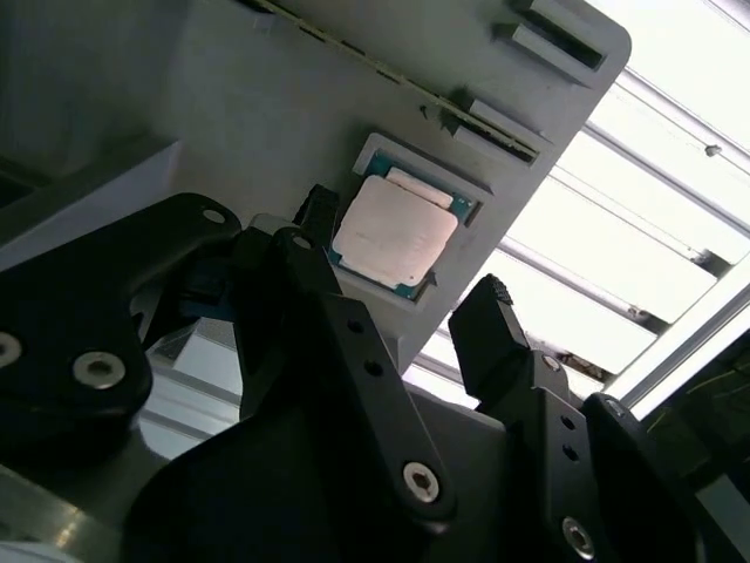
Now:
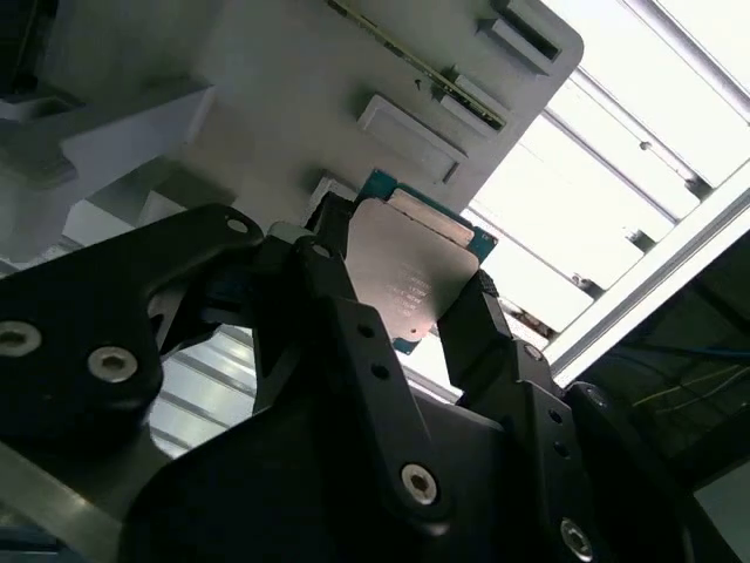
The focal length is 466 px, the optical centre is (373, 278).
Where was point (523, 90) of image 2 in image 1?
[555, 105]
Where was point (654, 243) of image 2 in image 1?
[729, 266]
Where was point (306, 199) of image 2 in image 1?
hidden
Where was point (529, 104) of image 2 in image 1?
[563, 121]
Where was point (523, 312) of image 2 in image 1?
[570, 354]
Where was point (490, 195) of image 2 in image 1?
[524, 228]
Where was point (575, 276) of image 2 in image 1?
[632, 308]
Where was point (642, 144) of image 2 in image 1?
[709, 149]
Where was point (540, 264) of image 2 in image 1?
[589, 301]
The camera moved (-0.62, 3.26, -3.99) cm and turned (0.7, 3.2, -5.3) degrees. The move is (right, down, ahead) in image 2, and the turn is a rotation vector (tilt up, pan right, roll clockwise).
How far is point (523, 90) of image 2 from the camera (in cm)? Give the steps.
Match in image 1: (555, 105)
Lens distortion: small
Without the rotation = (555, 105) rotated by (-0.7, -3.2, 5.3) degrees = (539, 131)
Disparity in y = 131 − 90 = 41 px
Pixels from centre = 131 − 278 = -147 px
Depth = (focal length × move down − pixels from centre × move ahead) / disparity = (466 × 3.26 − (-147) × (-3.99)) / 41 = (1519.16 − 586.53) / 41 = 932.63 / 41 = 22.7 cm
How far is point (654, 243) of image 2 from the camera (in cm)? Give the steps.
Match in image 1: (729, 266)
Lens distortion: small
Without the rotation = (729, 266) rotated by (-0.7, -3.2, 5.3) degrees = (689, 303)
Disparity in y = 303 − 243 = 60 px
Pixels from centre = 303 − 278 = 25 px
Depth = (focal length × move down − pixels from centre × move ahead) / disparity = (466 × 3.26 − 25 × (-3.99)) / 60 = (1519.16 − (-99.75)) / 60 = 1618.91 / 60 = 27.0 cm
